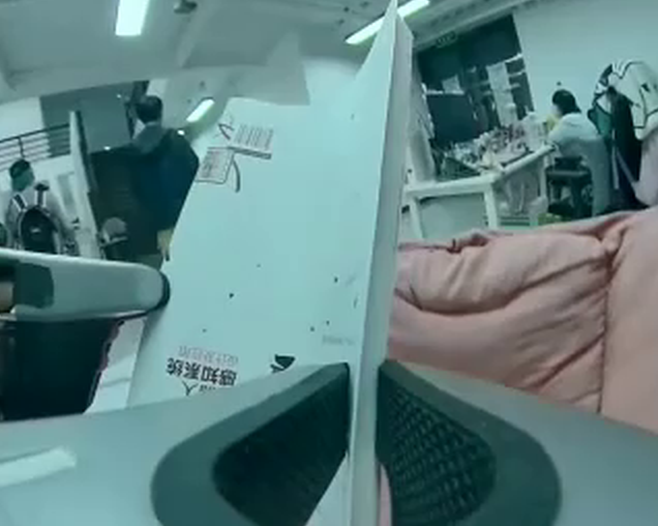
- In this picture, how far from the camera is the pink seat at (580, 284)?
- 30.3 cm.
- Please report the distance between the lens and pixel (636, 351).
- 24.3 cm.
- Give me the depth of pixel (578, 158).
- 203.4 cm.
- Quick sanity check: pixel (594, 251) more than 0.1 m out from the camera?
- Yes.
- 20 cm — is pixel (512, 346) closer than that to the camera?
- No.
